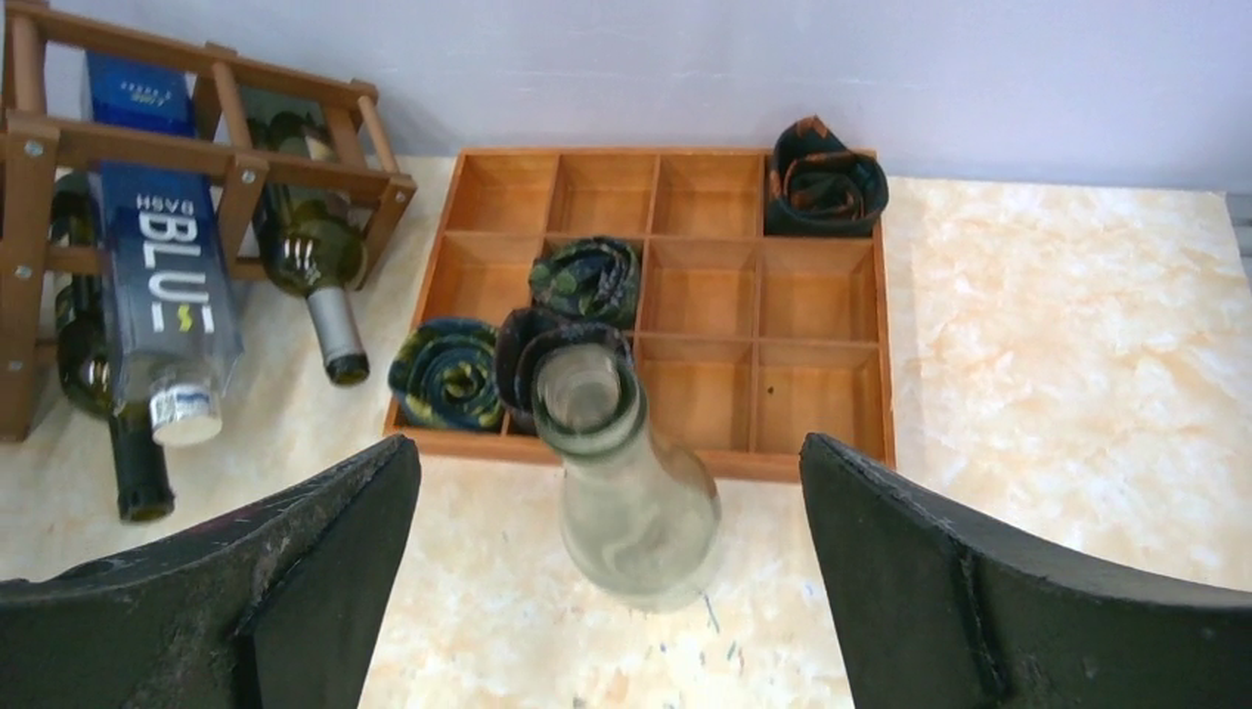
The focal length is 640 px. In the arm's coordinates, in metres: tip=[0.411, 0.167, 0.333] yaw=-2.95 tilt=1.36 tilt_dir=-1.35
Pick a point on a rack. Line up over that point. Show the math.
Rack: at (45, 144)
Going straight down, the gripper lands at: (670, 608)
Offset right in the image ≈ -0.329 m
Offset up in the image ≈ 0.218 m
Image right, in the arm's axes = (cos(yaw), sin(yaw)) = (cos(-2.95), sin(-2.95)) = (-0.982, -0.190)
Image up, in the arm's axes = (-sin(yaw), cos(yaw)) = (0.190, -0.982)
Move = offset right * image right + offset up * image up = -0.329 * (-0.982, -0.190) + 0.218 * (0.190, -0.982) = (0.364, -0.152) m
Target = tip + move = (0.411, 0.167) + (0.364, -0.152) = (0.775, 0.015) m
Length of the move = sqrt(0.364^2 + (-0.152)^2) = 0.394 m
Lined up already (within 0.02 m)? 0.394 >= 0.02, so no
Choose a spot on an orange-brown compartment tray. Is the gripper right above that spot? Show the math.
Orange-brown compartment tray: at (758, 336)
Going straight down, the gripper lands at: (670, 608)
Offset right in the image ≈ 0.074 m
Offset up in the image ≈ 0.192 m
Image right, in the arm's axes = (cos(yaw), sin(yaw)) = (cos(-2.95), sin(-2.95)) = (-0.982, -0.190)
Image up, in the arm's axes = (-sin(yaw), cos(yaw)) = (0.190, -0.982)
Move = offset right * image right + offset up * image up = 0.074 * (-0.982, -0.190) + 0.192 * (0.190, -0.982) = (-0.036, -0.203) m
Target = tip + move = (0.411, 0.167) + (-0.036, -0.203) = (0.375, -0.036) m
Length of the move = sqrt((-0.036)^2 + (-0.203)^2) = 0.206 m
Lined up (within 0.02 m)? 0.206 >= 0.02, so no
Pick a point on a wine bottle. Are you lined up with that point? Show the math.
Wine bottle: at (145, 495)
Going straight down, the gripper lands at: (670, 608)
Offset right in the image ≈ -0.332 m
Offset up in the image ≈ 0.061 m
Image right, in the arm's axes = (cos(yaw), sin(yaw)) = (cos(-2.95), sin(-2.95)) = (-0.982, -0.190)
Image up, in the arm's axes = (-sin(yaw), cos(yaw)) = (0.190, -0.982)
Move = offset right * image right + offset up * image up = -0.332 * (-0.982, -0.190) + 0.061 * (0.190, -0.982) = (0.338, 0.003) m
Target = tip + move = (0.411, 0.167) + (0.338, 0.003) = (0.749, 0.170) m
Length of the move = sqrt(0.338^2 + 0.003^2) = 0.338 m
Lined up (within 0.02 m)? 0.338 >= 0.02, so no
